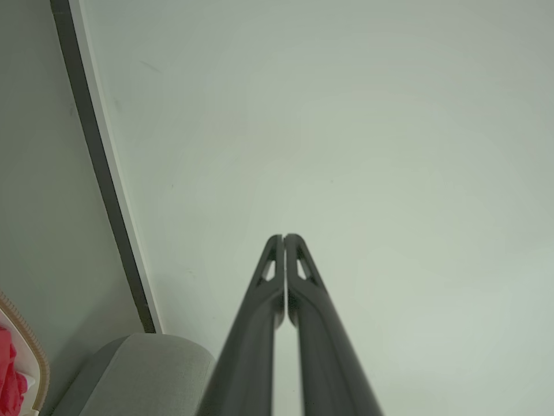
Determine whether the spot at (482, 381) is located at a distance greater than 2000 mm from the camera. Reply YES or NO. NO.
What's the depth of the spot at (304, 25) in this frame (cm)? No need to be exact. 59 cm.
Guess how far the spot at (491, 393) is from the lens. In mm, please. 1066 mm.
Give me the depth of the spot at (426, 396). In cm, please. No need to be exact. 111 cm.
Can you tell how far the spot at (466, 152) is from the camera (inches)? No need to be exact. 27 in.
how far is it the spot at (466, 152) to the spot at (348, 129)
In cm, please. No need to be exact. 30 cm.
